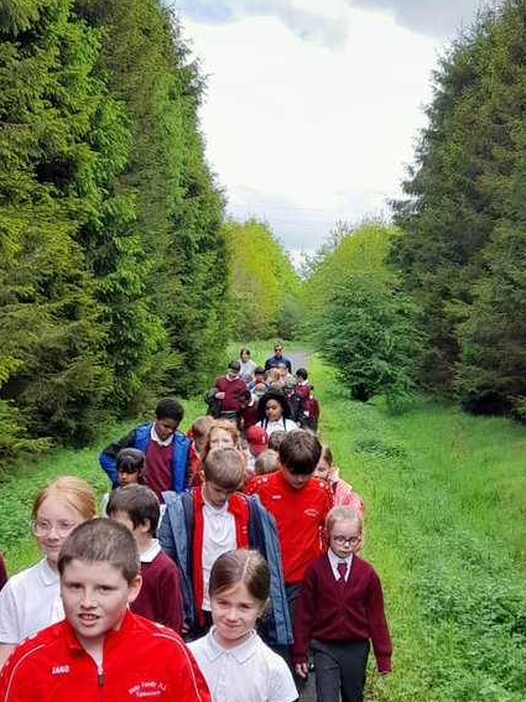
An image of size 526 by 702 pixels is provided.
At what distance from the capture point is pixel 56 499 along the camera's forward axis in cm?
364

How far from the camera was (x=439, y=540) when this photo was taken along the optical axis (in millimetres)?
10648

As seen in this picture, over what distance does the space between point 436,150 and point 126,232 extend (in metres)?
17.0

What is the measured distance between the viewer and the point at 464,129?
1162 inches

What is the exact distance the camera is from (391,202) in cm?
3445

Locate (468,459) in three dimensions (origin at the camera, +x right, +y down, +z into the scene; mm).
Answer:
(4280, 2291, 16899)

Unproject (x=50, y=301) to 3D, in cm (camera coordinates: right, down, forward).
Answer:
(-384, -87, 1483)

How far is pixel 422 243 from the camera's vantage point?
1237 inches

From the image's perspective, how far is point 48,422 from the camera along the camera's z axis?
53.5 ft

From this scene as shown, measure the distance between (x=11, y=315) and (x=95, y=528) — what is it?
9797mm

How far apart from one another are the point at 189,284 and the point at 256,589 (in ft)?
88.1

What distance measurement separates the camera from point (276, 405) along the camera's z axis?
10.0 metres

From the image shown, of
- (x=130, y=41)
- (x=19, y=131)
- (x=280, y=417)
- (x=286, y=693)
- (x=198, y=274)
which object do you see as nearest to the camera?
(x=286, y=693)

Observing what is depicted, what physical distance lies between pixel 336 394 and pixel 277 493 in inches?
1002

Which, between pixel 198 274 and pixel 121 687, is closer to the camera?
pixel 121 687

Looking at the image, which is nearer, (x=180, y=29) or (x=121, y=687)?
(x=121, y=687)

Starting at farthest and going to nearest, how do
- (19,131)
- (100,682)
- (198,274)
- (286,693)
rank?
(198,274) > (19,131) > (286,693) > (100,682)

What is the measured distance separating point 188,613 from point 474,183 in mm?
24509

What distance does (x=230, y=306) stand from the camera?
47292 mm

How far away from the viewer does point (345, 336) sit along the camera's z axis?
1112 inches

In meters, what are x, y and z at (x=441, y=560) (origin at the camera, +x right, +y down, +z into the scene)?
(2.11, 2.49, 9.55)

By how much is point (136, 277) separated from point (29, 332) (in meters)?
6.79
